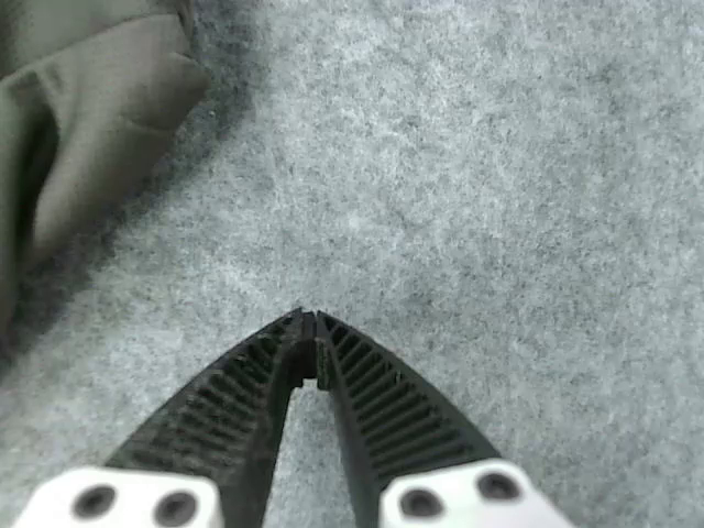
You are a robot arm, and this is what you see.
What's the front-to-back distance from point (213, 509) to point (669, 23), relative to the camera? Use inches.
approximately 3.8 inches
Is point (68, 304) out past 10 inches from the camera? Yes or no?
no
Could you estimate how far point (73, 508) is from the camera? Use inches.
approximately 2.8 inches
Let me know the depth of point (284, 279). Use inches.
approximately 5.9 inches
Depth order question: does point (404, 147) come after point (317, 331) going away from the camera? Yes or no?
yes
